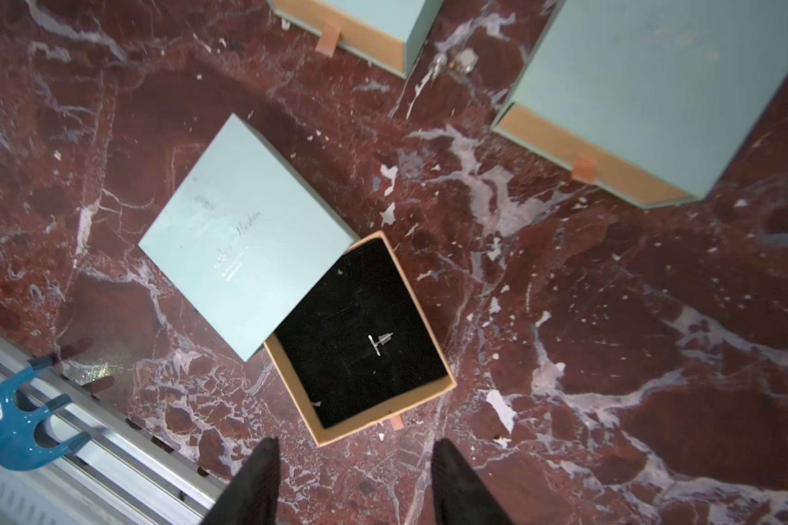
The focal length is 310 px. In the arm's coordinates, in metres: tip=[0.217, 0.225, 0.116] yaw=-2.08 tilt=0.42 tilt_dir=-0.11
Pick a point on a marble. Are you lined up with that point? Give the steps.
Marble: pixel (619, 314)
Going straight down, the gripper lands at: (380, 354)
Error right in the image ~ 0.136 m
Error up in the image ~ 0.025 m
Image right, in the arm's axes = (cos(yaw), sin(yaw)) = (cos(-2.08), sin(-2.08)) = (-0.487, -0.873)
Image up, in the arm's axes = (-sin(yaw), cos(yaw)) = (0.873, -0.487)
Move = error right * image right + error up * image up = 0.136 * (-0.487, -0.873) + 0.025 * (0.873, -0.487) = (-0.044, -0.131) m
Target = tip + move = (0.217, 0.225) + (-0.044, -0.131) = (0.173, 0.094) m
Length of the move = sqrt((-0.044)**2 + (-0.131)**2) = 0.138 m
Lined up (within 0.02 m)? 0.138 >= 0.02, so no
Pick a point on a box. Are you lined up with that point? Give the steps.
Box: pixel (647, 86)
Going straight down, the gripper lands at: (380, 354)
Error right in the image ~ 0.115 m
Error up in the image ~ 0.125 m
Image right, in the arm's axes = (cos(yaw), sin(yaw)) = (cos(-2.08), sin(-2.08)) = (-0.487, -0.873)
Image up, in the arm's axes = (-sin(yaw), cos(yaw)) = (0.873, -0.487)
Move = error right * image right + error up * image up = 0.115 * (-0.487, -0.873) + 0.125 * (0.873, -0.487) = (0.053, -0.161) m
Target = tip + move = (0.217, 0.225) + (0.053, -0.161) = (0.270, 0.064) m
Length of the move = sqrt(0.053**2 + (-0.161)**2) = 0.169 m
Lined up (within 0.02 m)? 0.169 >= 0.02, so no
